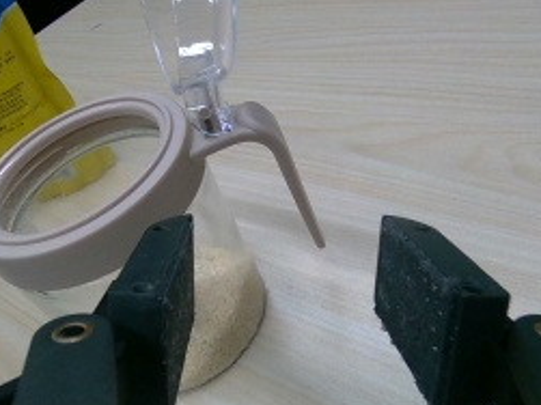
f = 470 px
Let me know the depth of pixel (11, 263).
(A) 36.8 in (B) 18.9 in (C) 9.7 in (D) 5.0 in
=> D
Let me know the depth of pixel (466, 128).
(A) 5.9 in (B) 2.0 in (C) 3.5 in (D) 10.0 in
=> D
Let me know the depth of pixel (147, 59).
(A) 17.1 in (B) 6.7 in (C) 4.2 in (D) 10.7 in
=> A
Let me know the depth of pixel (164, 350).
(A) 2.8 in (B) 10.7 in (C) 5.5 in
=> A
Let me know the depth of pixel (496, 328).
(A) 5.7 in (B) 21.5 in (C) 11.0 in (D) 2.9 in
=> D
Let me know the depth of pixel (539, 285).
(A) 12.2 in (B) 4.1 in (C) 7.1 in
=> C
